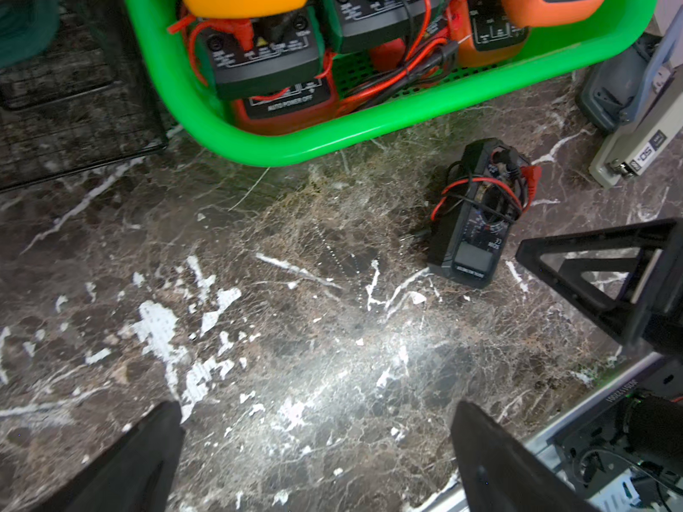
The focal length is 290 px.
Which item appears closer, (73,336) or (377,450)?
(73,336)

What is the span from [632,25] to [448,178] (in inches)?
6.15

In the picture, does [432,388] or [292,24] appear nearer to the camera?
[292,24]

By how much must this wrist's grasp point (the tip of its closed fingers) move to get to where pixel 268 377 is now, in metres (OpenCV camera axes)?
(-0.059, 0.054, 0.162)

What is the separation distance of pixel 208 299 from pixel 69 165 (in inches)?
6.04

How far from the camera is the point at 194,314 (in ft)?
0.79

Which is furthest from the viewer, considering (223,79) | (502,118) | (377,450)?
(502,118)

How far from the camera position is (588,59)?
8.79 inches

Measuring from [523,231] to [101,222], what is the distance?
16.15 inches

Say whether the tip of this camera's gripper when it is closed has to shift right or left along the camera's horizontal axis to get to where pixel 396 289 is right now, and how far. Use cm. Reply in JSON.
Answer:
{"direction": "right", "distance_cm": 6.1}

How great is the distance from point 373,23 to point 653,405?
449 mm

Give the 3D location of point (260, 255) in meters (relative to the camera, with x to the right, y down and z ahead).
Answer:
(-0.075, 0.000, 0.256)

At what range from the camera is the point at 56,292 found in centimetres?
21.5

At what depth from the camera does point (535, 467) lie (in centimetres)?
7.1

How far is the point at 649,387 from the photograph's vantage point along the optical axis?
1.176 feet

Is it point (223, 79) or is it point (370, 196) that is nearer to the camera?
point (223, 79)

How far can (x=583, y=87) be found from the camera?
34.2 centimetres

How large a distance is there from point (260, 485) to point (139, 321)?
0.575ft

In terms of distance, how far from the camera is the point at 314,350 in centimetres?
26.8

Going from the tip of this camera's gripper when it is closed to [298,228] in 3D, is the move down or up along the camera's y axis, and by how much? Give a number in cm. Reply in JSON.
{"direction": "up", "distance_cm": 7.4}

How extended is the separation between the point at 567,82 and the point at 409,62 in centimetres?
24.8

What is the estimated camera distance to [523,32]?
0.934 feet

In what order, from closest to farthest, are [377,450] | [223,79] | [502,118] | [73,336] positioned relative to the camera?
[223,79]
[73,336]
[377,450]
[502,118]

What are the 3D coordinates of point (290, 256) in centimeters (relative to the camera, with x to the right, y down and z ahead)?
(-4.9, 0.0, 26.3)

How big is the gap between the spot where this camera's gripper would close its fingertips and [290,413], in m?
0.19

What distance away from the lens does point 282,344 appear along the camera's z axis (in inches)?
10.27

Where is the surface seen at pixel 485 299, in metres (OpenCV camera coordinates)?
(0.149, 0.043, 0.315)
